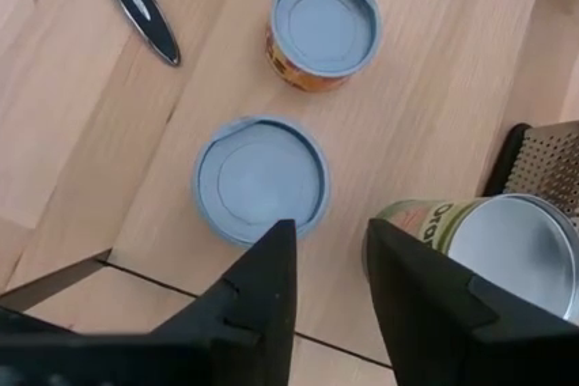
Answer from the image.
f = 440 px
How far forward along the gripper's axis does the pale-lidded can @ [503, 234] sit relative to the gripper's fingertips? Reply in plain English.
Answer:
Along the gripper's pointing direction, the pale-lidded can @ [503, 234] lies ahead of the fingertips by 7 centimeters.
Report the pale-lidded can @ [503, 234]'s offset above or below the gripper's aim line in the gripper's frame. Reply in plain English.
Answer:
The gripper's vertical error to the pale-lidded can @ [503, 234], expressed in its own frame, is 3 centimeters down.
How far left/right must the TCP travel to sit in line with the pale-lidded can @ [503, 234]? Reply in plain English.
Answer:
The left-right offset of the pale-lidded can @ [503, 234] with respect to the end effector is 8 centimeters to the right.
